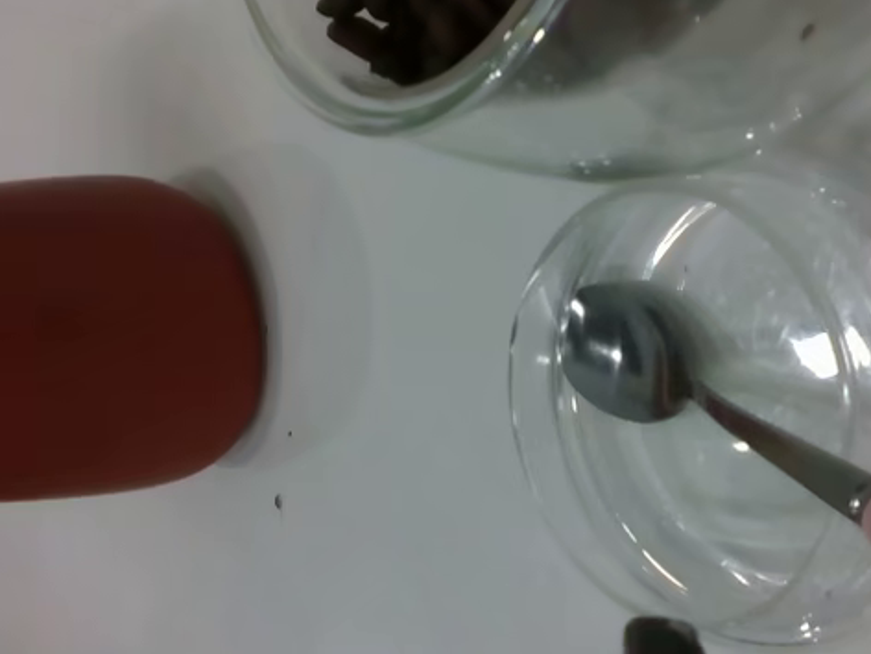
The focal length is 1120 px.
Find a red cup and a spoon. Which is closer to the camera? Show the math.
Red cup: at (93, 326), depth: about 29.0 cm
Spoon: at (630, 344), depth: about 21.0 cm
Compare the depths: 21.0 < 29.0
Closer to the camera: spoon
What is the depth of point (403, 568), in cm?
29.2
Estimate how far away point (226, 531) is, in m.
0.367
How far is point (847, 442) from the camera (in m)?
0.188
